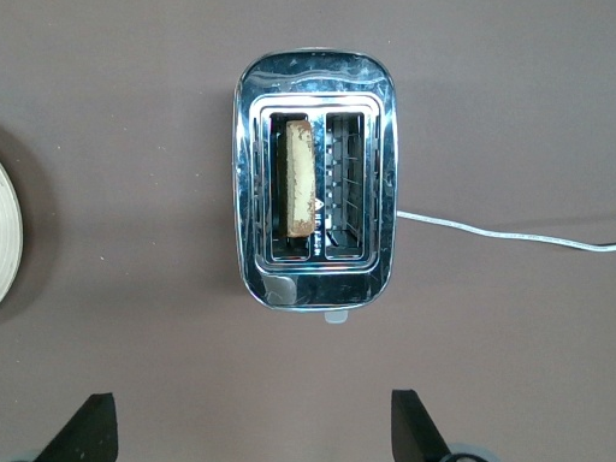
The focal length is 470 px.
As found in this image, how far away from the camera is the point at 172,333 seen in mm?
642

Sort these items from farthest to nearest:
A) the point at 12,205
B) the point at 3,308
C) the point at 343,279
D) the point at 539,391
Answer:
the point at 539,391
the point at 3,308
the point at 12,205
the point at 343,279

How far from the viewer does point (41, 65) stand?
22.36 inches

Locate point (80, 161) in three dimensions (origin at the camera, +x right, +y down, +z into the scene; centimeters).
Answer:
(-29.8, -9.0, 59.3)

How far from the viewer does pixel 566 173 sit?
2.102 ft

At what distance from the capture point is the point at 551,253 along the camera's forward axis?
0.659m

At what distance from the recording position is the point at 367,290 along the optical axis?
0.460 metres

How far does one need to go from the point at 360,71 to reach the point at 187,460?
59.1 cm

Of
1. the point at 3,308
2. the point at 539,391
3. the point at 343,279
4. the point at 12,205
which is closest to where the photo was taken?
the point at 343,279

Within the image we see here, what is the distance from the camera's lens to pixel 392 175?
1.479 ft

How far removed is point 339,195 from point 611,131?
38.8cm

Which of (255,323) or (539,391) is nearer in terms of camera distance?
(255,323)

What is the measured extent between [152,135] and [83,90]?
10.2cm

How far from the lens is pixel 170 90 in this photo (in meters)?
0.585

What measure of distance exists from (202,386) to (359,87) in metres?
0.467

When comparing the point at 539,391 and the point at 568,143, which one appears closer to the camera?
the point at 568,143

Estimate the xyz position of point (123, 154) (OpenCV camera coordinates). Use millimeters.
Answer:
(-241, -100, 595)

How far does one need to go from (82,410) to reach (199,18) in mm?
540

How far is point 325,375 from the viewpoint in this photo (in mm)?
669

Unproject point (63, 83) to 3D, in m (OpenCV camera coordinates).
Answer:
(-0.311, -0.188, 0.574)

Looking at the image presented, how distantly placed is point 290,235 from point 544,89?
0.419 m

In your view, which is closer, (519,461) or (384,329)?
(384,329)

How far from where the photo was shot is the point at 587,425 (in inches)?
28.05
